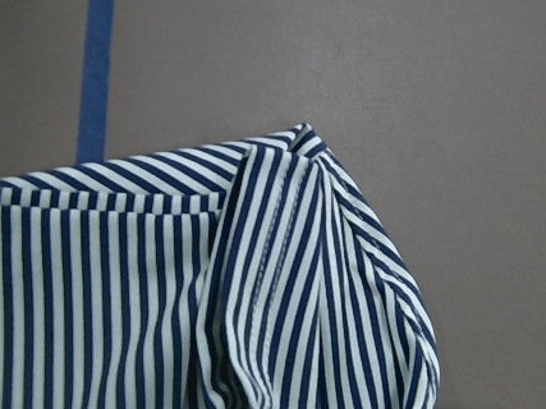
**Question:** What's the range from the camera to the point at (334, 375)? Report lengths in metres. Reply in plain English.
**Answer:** The distance from the camera to the point at (334, 375) is 0.204 metres.

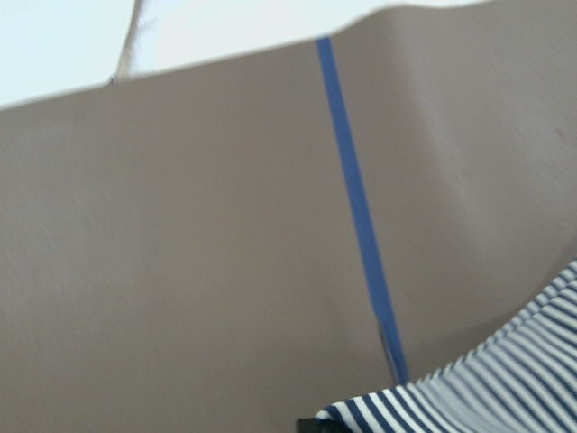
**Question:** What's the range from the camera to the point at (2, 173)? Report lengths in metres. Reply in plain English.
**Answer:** The distance from the camera to the point at (2, 173) is 0.339 metres.

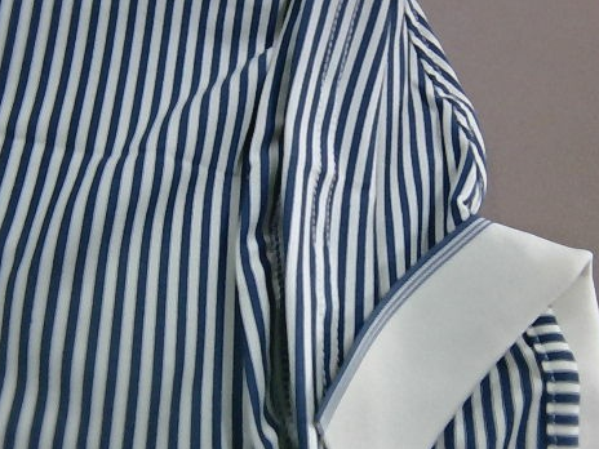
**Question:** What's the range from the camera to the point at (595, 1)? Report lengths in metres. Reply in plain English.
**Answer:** The distance from the camera to the point at (595, 1) is 0.281 metres.

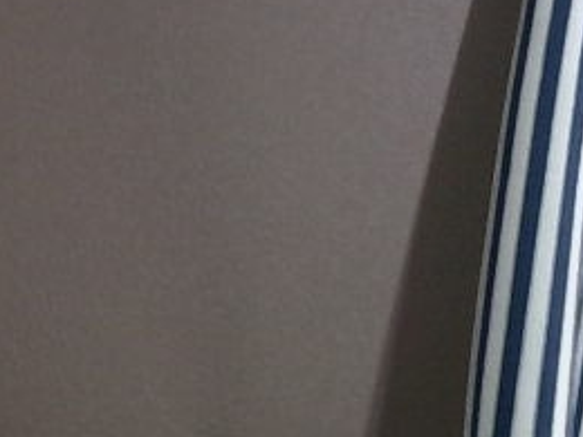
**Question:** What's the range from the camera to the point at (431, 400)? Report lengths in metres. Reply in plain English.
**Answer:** The distance from the camera to the point at (431, 400) is 0.174 metres.

